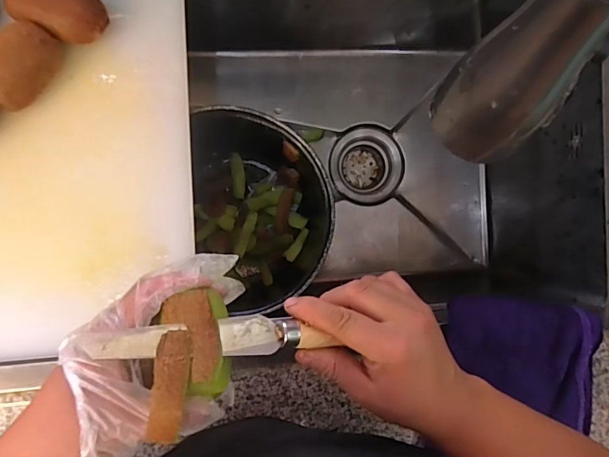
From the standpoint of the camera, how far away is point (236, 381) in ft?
1.413

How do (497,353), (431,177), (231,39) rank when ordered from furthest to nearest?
1. (431,177)
2. (231,39)
3. (497,353)

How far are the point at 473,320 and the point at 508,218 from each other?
0.301 metres

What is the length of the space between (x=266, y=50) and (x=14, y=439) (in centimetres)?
54.4

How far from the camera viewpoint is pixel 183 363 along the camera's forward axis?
24.3 centimetres

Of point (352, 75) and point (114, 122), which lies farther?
point (352, 75)

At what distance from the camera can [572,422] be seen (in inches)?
17.13

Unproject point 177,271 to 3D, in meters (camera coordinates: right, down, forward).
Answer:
(-0.081, 0.027, 0.284)

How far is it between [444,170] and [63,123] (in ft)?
1.714

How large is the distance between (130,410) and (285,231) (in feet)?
1.325

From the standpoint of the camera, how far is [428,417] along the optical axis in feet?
0.906

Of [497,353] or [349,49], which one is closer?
[497,353]

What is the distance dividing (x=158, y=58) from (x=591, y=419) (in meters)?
0.599

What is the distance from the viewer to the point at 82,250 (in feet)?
1.397

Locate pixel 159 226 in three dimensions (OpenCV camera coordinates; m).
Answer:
(-0.141, -0.002, 0.433)

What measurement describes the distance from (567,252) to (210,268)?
1.489ft

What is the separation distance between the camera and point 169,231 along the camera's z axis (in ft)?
1.421

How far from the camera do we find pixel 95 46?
0.441m

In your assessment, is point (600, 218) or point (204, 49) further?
point (204, 49)

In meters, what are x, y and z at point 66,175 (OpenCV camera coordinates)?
(-0.227, -0.051, 0.429)

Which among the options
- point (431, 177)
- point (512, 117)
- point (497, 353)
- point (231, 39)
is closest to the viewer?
point (512, 117)

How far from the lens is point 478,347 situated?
0.433m

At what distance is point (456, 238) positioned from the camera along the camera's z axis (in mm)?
714
